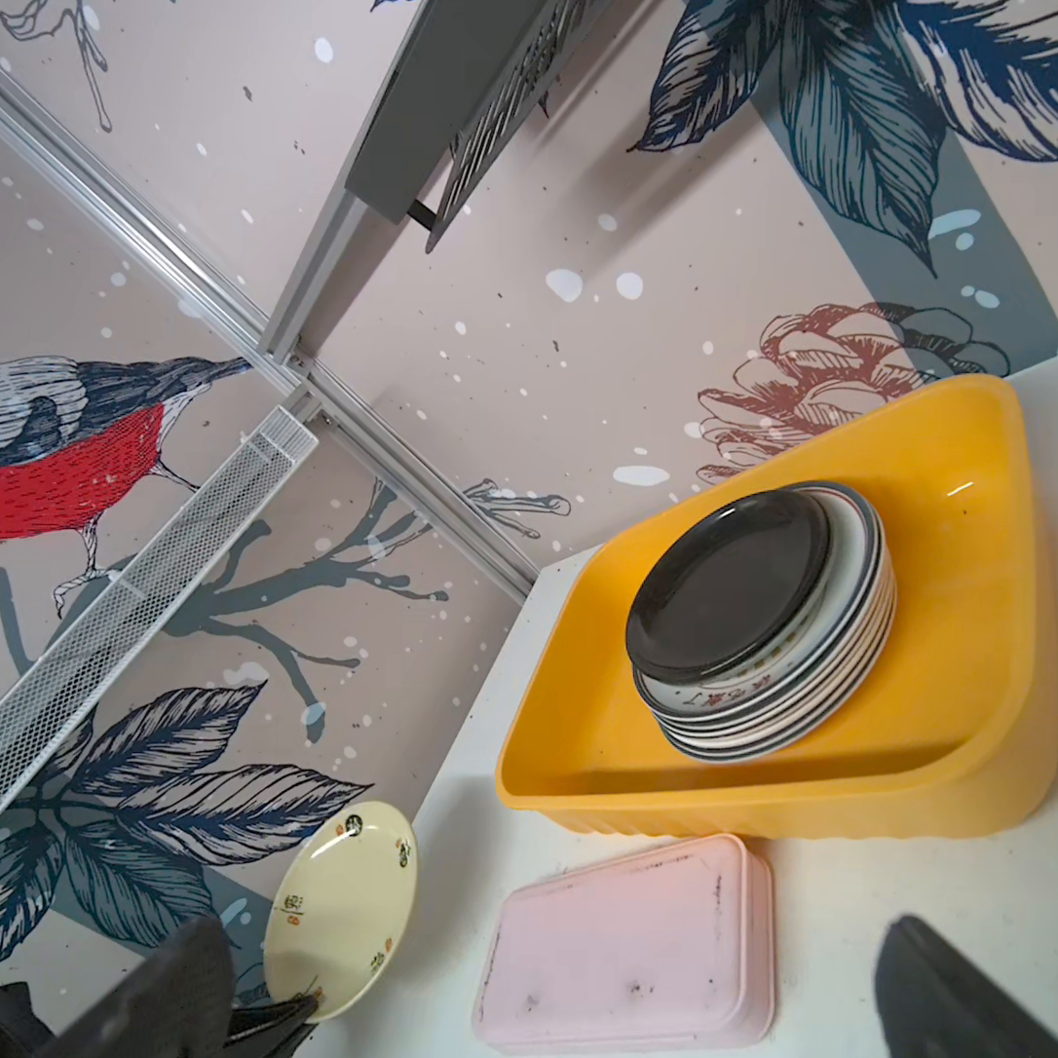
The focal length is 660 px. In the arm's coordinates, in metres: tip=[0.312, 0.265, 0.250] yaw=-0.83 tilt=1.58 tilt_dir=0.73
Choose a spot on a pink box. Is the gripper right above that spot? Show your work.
Pink box: pixel (632, 946)
Going straight down, the gripper lands: below the picture
Offset right in the picture ≈ -0.130 m
Offset up in the picture ≈ 0.170 m
Picture right, in the arm's axes = (cos(yaw), sin(yaw)) = (cos(-0.83), sin(-0.83)) = (0.675, -0.738)
Picture up, in the arm's axes = (-sin(yaw), cos(yaw)) = (0.738, 0.675)
Move = offset right × picture right + offset up × picture up = -0.130 × (0.675, -0.738) + 0.170 × (0.738, 0.675) = (0.038, 0.211) m
New position = tip + move = (0.312, 0.265) + (0.038, 0.211) = (0.350, 0.476) m
Distance to move = √(0.038² + 0.211²) = 0.214 m
Lined up (within 0.02 m)? 0.214 ≥ 0.02, so no
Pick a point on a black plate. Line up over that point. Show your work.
Black plate: pixel (730, 581)
Going straight down, the gripper lands: below the picture
Offset right in the picture ≈ 0.013 m
Offset up in the picture ≈ 0.322 m
Picture right, in the arm's axes = (cos(yaw), sin(yaw)) = (cos(-0.83), sin(-0.83)) = (0.675, -0.738)
Picture up, in the arm's axes = (-sin(yaw), cos(yaw)) = (0.738, 0.675)
Move = offset right × picture right + offset up × picture up = 0.013 × (0.675, -0.738) + 0.322 × (0.738, 0.675) = (0.246, 0.208) m
New position = tip + move = (0.312, 0.265) + (0.246, 0.208) = (0.558, 0.473) m
Distance to move = √(0.246² + 0.208²) = 0.322 m
Already lined up (within 0.02 m)? 0.322 ≥ 0.02, so no
